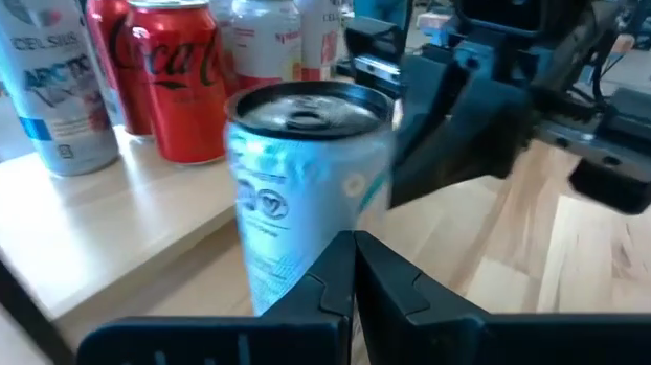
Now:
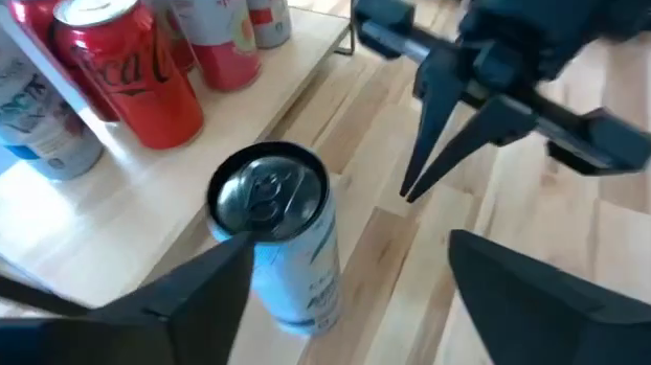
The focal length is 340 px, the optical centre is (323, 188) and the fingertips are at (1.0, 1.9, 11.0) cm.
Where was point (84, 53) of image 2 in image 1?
[140, 35]
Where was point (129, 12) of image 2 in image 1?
[196, 7]
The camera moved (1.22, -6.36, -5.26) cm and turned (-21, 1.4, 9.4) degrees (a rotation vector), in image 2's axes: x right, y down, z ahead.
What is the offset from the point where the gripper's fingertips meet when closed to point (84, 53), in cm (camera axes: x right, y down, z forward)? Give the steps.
In image 1: (140, 35)
Lens distortion: small
Corrected for the turn = (140, 35) rotated by (21, -1.4, -9.4) degrees = (36, -111)
Shift in y = -111 − 53 = -164 px
Pixels from centre = -111 − 188 = -299 px
Depth = (focal length × move down − pixels from centre × move ahead) / shift = (340 × (-6.36) − (-299) × (-5.26)) / (-164) = (-2162.4 − 1572.74) / (-164) = -3735.14 / (-164) = 22.8 cm
Right of the camera ≈ -16.3 cm
Down from the camera ≈ -9.1 cm
Offset = (right, down, depth) − fingertips = (-16.3, -9.1, 22.8) − (1.0, 1.9, 11.0) = (-17.3, -11.0, 11.8) cm
Would closing now pinch that exact spot? no
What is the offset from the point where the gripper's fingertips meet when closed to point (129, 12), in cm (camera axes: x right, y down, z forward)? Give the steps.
In image 1: (196, 7)
Lens distortion: small
Corrected for the turn = (196, 7) rotated by (21, -1.4, -9.4) degrees = (93, -170)
Shift in y = -170 − 12 = -182 px
Pixels from centre = -170 − 188 = -358 px
Depth = (focal length × move down − pixels from centre × move ahead) / shift = (340 × (-6.36) − (-358) × (-5.26)) / (-182) = (-2162.4 − 1883.08) / (-182) = -4045.48 / (-182) = 22.2 cm
Right of the camera ≈ -12.9 cm
Down from the camera ≈ -11.7 cm
Offset = (right, down, depth) − fingertips = (-12.9, -11.7, 22.2) − (1.0, 1.9, 11.0) = (-13.9, -13.6, 11.2) cm
Would closing now pinch that exact spot? no
